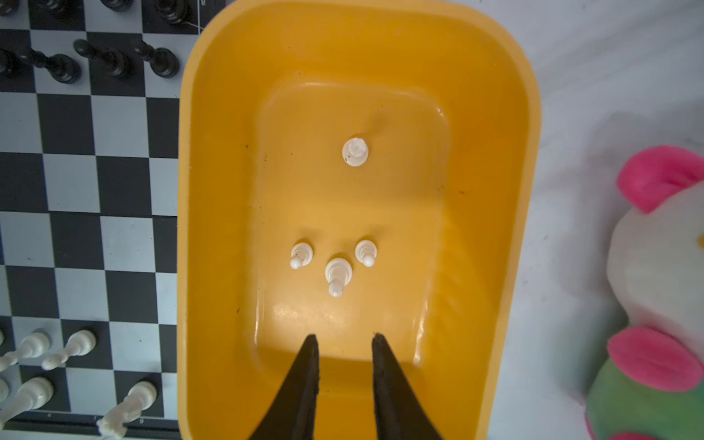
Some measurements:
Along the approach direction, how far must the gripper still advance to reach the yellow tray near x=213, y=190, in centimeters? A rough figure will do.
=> 6
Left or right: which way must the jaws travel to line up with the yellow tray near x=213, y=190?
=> left
